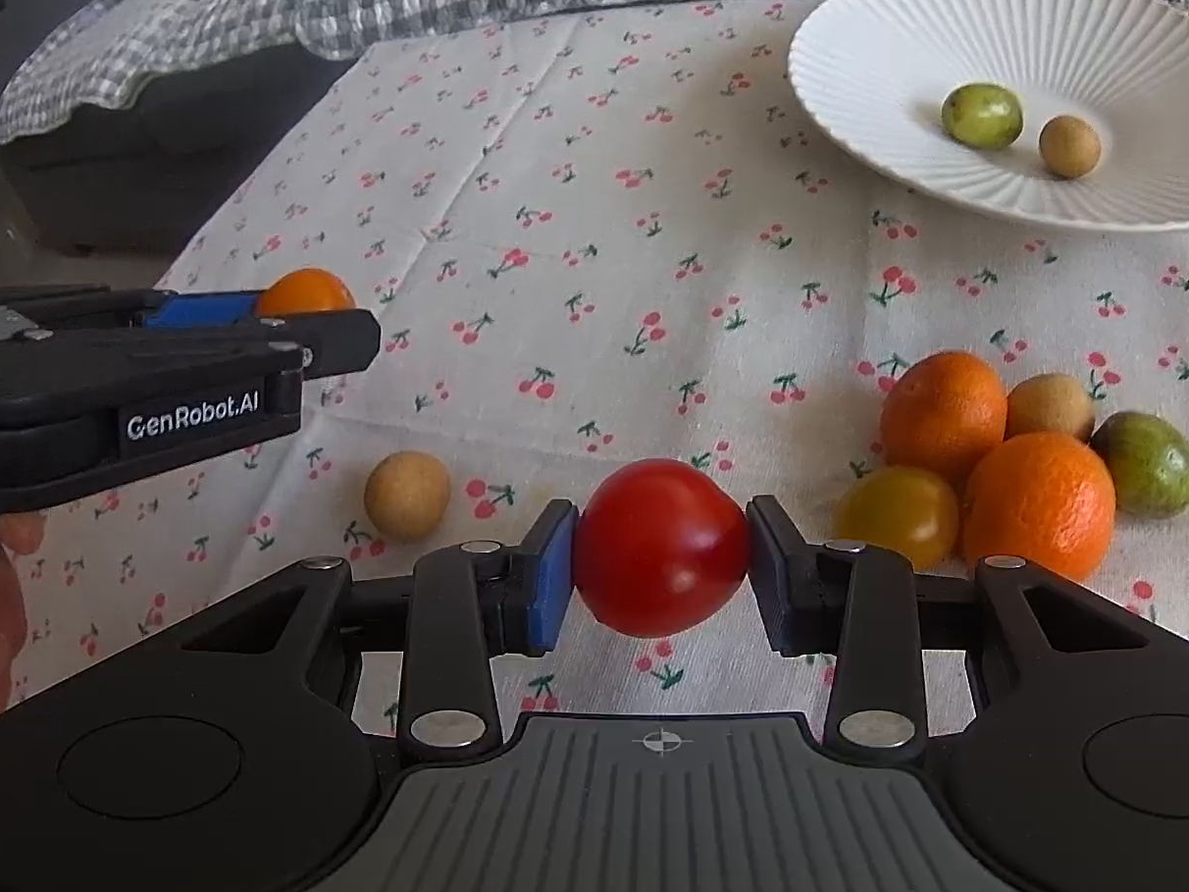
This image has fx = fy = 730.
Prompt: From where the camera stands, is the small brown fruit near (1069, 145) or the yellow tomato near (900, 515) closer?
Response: yellow tomato

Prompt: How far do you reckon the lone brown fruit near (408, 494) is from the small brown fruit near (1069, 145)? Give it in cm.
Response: 26.2

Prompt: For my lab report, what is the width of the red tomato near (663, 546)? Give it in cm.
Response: 3.2

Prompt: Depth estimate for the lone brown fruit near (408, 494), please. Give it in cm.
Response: 20.7

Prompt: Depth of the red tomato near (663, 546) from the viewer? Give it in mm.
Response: 121

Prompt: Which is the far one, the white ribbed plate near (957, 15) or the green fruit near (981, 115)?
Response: white ribbed plate

